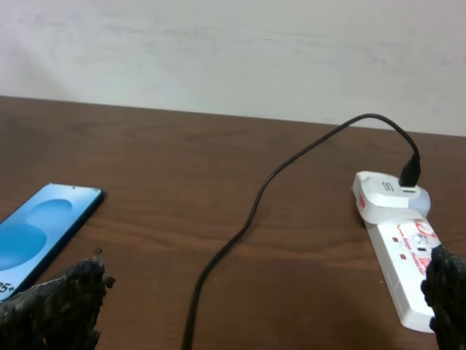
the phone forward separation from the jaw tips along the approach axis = 5.9 in.
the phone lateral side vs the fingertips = Left.
